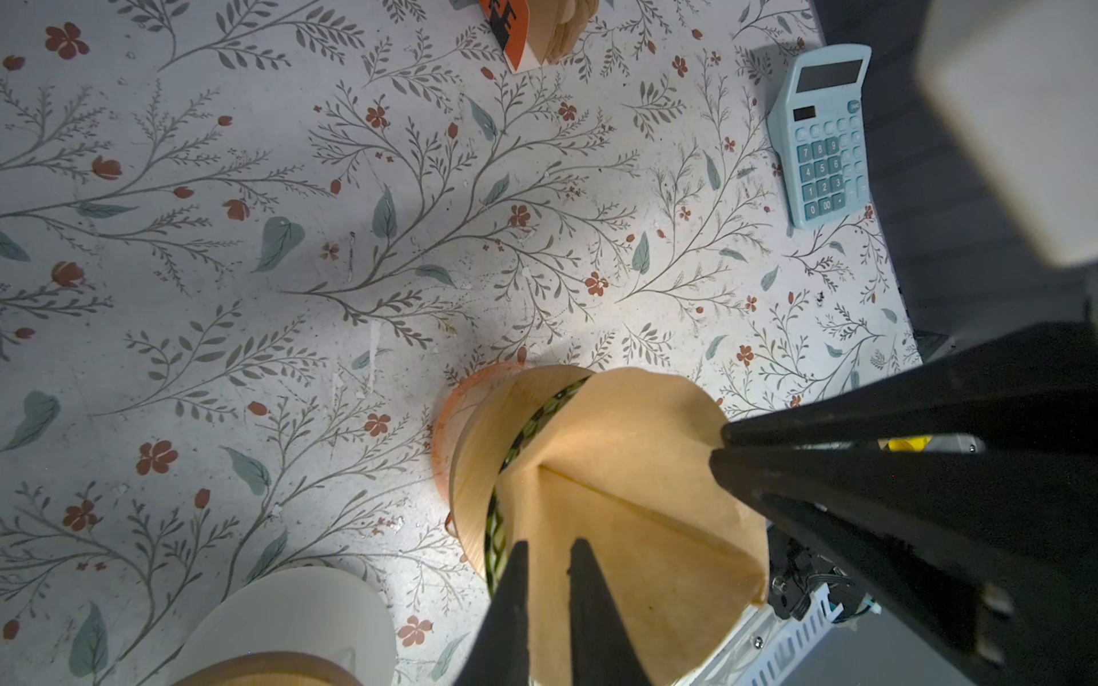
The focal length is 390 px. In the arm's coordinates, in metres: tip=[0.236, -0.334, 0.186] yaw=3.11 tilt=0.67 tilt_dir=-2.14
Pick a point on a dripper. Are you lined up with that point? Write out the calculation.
Dripper: pixel (469, 481)
Where the gripper would land, going straight down: (446, 451)
Offset right in the picture ~ -0.004 m
Offset up in the picture ~ 0.004 m
Picture right, in the arm's axes = (cos(yaw), sin(yaw)) = (cos(3.11), sin(3.11)) = (-1.000, 0.032)
Picture up, in the arm's axes = (-sin(yaw), cos(yaw)) = (-0.032, -1.000)
Move = offset right * picture right + offset up * picture up = -0.004 * (-1.000, 0.032) + 0.004 * (-0.032, -1.000) = (0.004, -0.004) m
Goal = tip + move = (0.236, -0.334) + (0.004, -0.004) = (0.240, -0.338) m
Distance to move = sqrt(0.004**2 + (-0.004)**2) = 0.006 m
Lined up (within 0.02 m)? 0.006 < 0.02, so yes
